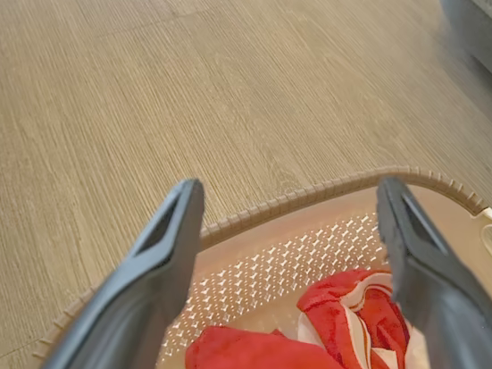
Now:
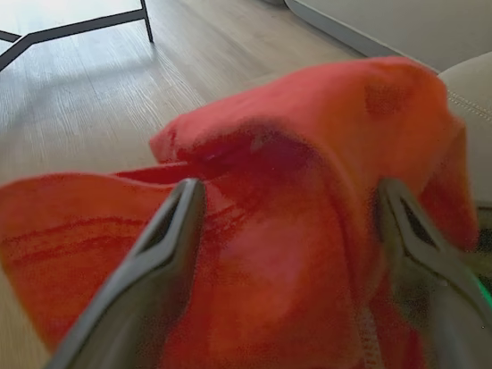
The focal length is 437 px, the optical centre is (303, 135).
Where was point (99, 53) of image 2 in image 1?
out of view
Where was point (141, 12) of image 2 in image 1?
out of view
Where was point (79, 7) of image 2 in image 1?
out of view
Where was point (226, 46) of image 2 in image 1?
out of view
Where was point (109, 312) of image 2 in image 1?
on the gripper
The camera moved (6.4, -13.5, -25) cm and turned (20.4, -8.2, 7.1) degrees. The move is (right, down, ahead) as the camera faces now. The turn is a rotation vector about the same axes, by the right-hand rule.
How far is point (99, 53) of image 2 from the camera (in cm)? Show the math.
In image 1: out of view, so can't triangulate
Estimated depth ≈ 160.7 cm
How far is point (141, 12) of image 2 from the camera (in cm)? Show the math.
In image 1: out of view, so can't triangulate
Estimated depth ≈ 161.3 cm
